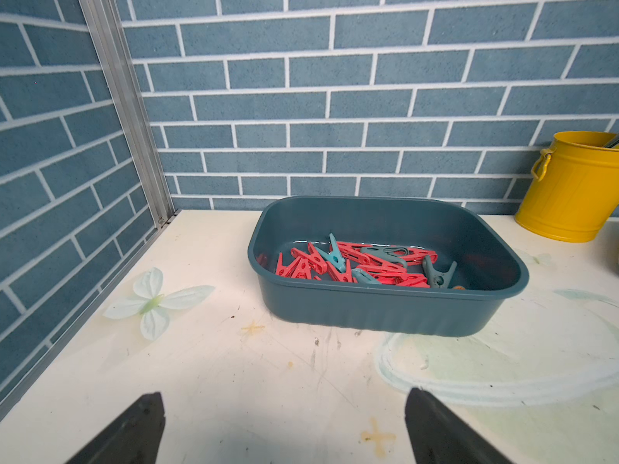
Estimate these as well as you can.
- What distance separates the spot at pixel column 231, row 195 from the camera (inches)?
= 19.4
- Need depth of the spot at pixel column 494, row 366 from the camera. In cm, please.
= 23.8
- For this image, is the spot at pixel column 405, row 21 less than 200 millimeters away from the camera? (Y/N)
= N
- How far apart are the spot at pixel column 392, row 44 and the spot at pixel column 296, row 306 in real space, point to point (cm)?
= 35.4
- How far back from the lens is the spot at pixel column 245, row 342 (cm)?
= 24.2
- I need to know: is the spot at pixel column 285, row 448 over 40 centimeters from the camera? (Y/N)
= N
